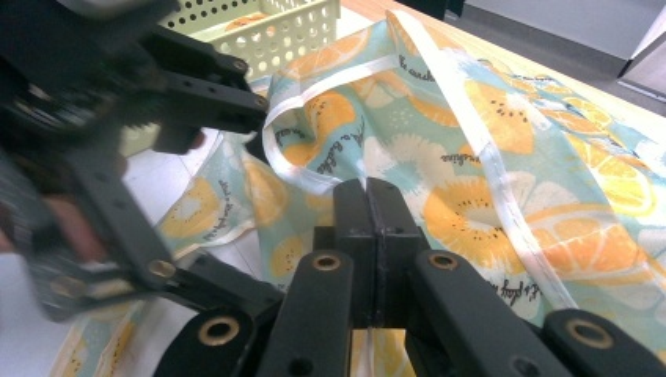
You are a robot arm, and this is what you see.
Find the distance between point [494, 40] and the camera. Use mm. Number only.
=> 1595
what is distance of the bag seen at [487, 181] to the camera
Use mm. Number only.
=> 137
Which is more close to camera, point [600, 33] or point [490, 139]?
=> point [490, 139]
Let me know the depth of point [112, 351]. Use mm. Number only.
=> 211
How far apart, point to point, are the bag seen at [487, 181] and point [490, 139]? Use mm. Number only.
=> 18
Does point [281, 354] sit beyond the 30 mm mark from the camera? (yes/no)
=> Yes
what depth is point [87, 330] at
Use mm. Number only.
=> 218
